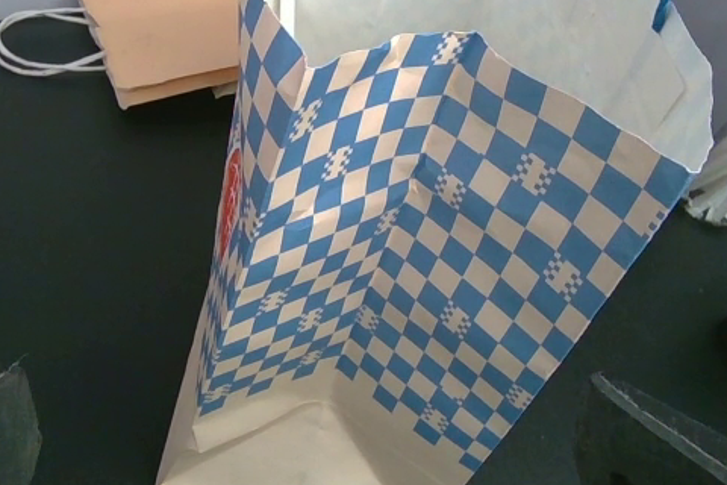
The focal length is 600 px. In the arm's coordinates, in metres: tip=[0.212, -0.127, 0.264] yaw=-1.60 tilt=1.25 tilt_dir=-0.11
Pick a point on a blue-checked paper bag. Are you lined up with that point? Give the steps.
Blue-checked paper bag: at (423, 262)
Going straight down, the gripper lands: below the picture
Offset right in the picture ≈ 0.061 m
Offset up in the picture ≈ 0.102 m
Picture right, in the arm's axes = (cos(yaw), sin(yaw)) = (cos(-1.60), sin(-1.60)) = (-0.029, -1.000)
Picture up, in the arm's axes = (-sin(yaw), cos(yaw)) = (1.000, -0.029)
Move = offset right × picture right + offset up × picture up = 0.061 × (-0.029, -1.000) + 0.102 × (1.000, -0.029) = (0.100, -0.064) m
Target = tip + move = (0.212, -0.127) + (0.100, -0.064) = (0.312, -0.191) m
Distance to move = √(0.100² + (-0.064)²) = 0.119 m
Lined up (within 0.02 m)? 0.119 ≥ 0.02, so no
